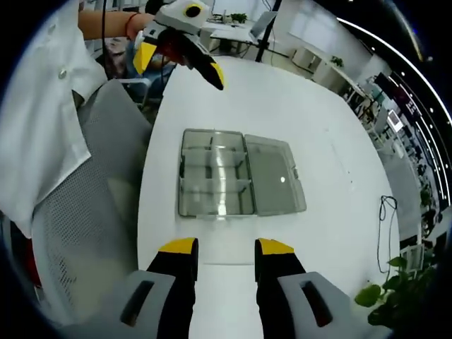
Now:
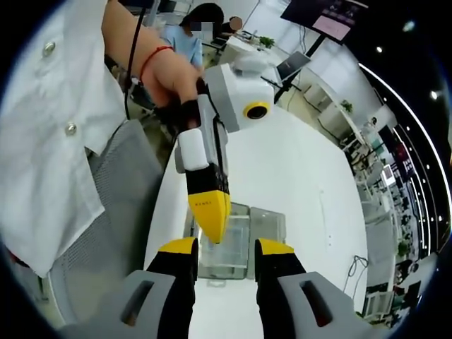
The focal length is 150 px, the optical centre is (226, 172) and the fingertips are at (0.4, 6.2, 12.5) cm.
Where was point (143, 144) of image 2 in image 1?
[127, 100]
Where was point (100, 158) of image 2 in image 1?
[87, 110]
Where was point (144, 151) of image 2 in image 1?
[128, 106]
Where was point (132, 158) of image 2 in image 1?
[116, 111]
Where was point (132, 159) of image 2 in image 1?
[117, 112]
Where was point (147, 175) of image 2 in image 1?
[135, 129]
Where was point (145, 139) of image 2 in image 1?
[128, 97]
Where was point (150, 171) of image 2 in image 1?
[138, 126]
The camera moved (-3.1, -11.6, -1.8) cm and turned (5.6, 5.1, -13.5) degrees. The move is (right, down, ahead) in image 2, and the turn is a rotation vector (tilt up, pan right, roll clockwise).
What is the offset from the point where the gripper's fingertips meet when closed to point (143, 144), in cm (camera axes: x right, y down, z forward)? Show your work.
In image 1: (127, 100)
Lens distortion: too large to triangulate
Depth by eye ≈ 24.0 cm
Right of the camera ≈ -15.1 cm
Down from the camera ≈ -5.2 cm
Offset = (right, down, depth) − fingertips = (-15.1, -5.2, 24.0) − (0.4, 6.2, 12.5) = (-15.5, -11.4, 11.5) cm
Between the fingers? no
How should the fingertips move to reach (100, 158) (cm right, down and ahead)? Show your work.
In image 1: (87, 110)
Lens distortion: too large to triangulate
Depth by eye ≈ 15.3 cm
Right of the camera ≈ -17.5 cm
Down from the camera ≈ -2.0 cm
Offset = (right, down, depth) − fingertips = (-17.5, -2.0, 15.3) − (0.4, 6.2, 12.5) = (-17.9, -8.2, 2.8) cm
Between the fingers? no
